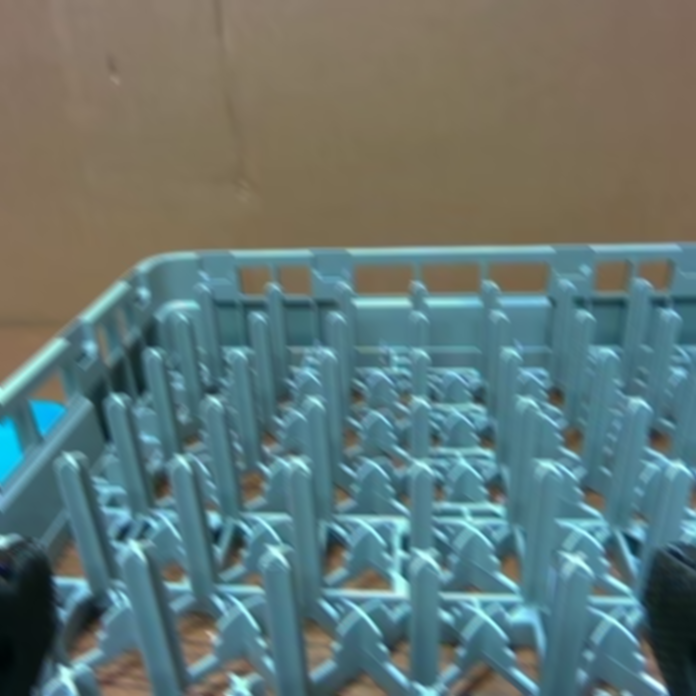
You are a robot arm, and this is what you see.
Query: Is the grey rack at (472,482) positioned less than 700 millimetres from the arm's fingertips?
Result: yes
